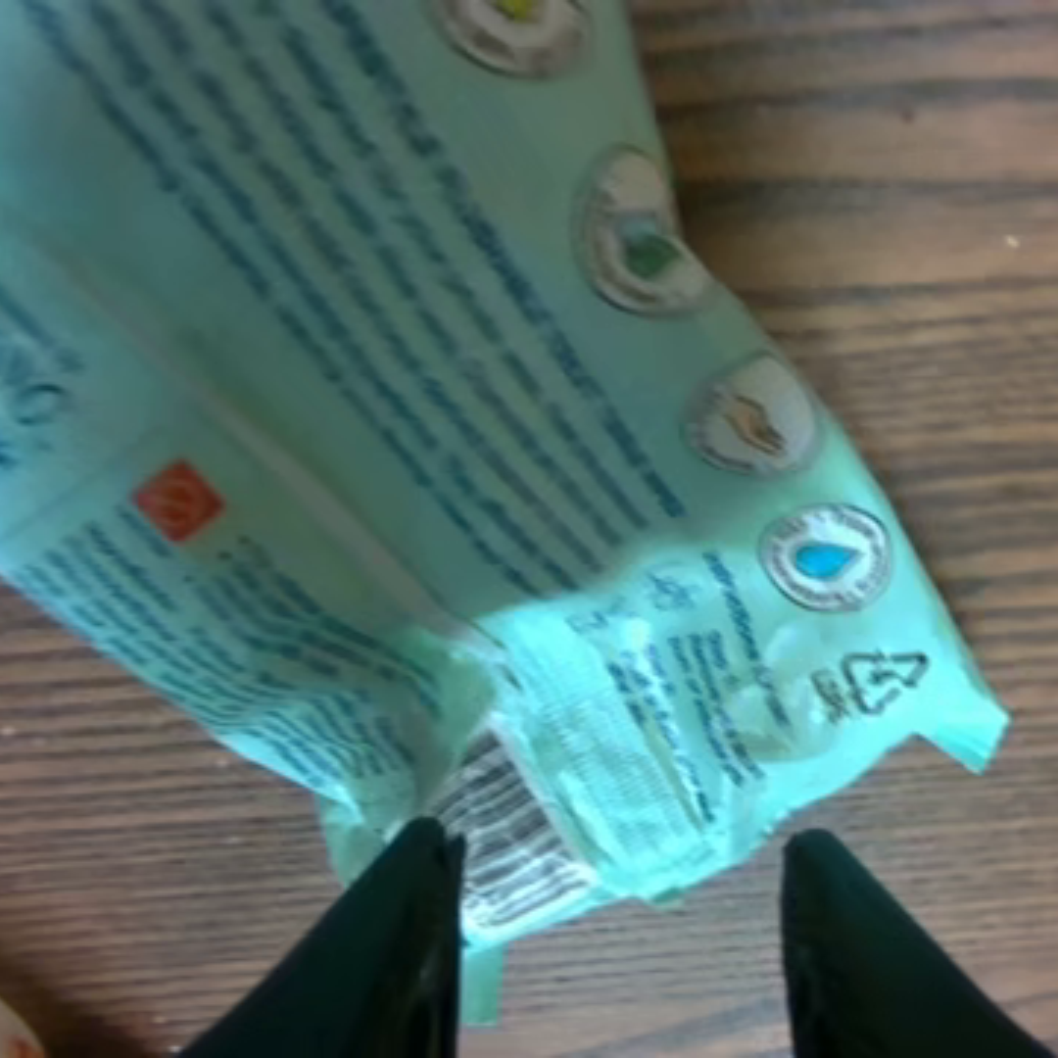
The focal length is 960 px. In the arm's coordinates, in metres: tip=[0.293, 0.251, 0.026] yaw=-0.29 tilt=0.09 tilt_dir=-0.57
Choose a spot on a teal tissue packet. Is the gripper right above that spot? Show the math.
Teal tissue packet: at (216, 283)
Where the gripper would land: (633, 762)
Offset right in the image ≈ -0.037 m
Offset up in the image ≈ 0.055 m
Image right, in the arm's axes = (cos(yaw), sin(yaw)) = (cos(-0.29), sin(-0.29)) = (0.958, -0.286)
Image up, in the arm's axes = (-sin(yaw), cos(yaw)) = (0.286, 0.958)
Move = offset right · image right + offset up · image up = -0.037 · (0.958, -0.286) + 0.055 · (0.286, 0.958) = (-0.020, 0.063) m
Goal = tip + move = (0.293, 0.251) + (-0.020, 0.063) = (0.273, 0.314) m
Distance to move = √((-0.020)² + 0.063²) = 0.066 m
Lined up (within 0.02 m)? 0.066 ≥ 0.02, so no
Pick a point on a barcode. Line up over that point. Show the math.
Barcode: at (527, 877)
Where the gripper would land: (633, 762)
Offset right in the image ≈ -0.013 m
Offset up in the image ≈ -0.015 m
Image right, in the arm's axes = (cos(yaw), sin(yaw)) = (cos(-0.29), sin(-0.29)) = (0.958, -0.286)
Image up, in the arm's axes = (-sin(yaw), cos(yaw)) = (0.286, 0.958)
Move = offset right · image right + offset up · image up = -0.013 · (0.958, -0.286) + (-0.015) · (0.286, 0.958) = (-0.017, -0.011) m
Goal = tip + move = (0.293, 0.251) + (-0.017, -0.011) = (0.276, 0.240) m
Distance to move = √((-0.017)² + (-0.011)²) = 0.02025 m
Already lined up (within 0.02 m)? 0.02025 ≥ 0.02, so no
